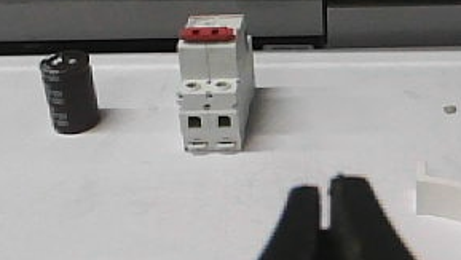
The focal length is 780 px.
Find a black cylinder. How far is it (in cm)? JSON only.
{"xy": [66, 70], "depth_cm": 48.8}
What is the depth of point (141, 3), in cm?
58.4
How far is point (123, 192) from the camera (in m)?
0.45
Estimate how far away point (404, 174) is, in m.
0.45
